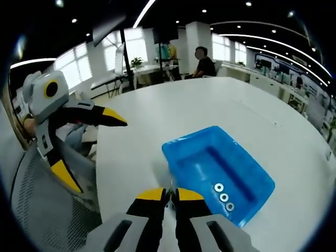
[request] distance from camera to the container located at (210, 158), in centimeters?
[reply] Roughly 21.4 centimeters.
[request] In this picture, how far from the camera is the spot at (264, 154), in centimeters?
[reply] It's about 20.1 centimeters away.
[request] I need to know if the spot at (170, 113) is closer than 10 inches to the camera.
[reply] No.
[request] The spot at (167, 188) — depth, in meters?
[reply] 0.177 meters.
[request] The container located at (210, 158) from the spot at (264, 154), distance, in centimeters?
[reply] It's about 15.4 centimeters.
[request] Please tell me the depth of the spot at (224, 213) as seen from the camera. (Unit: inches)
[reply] 5.0 inches or so.
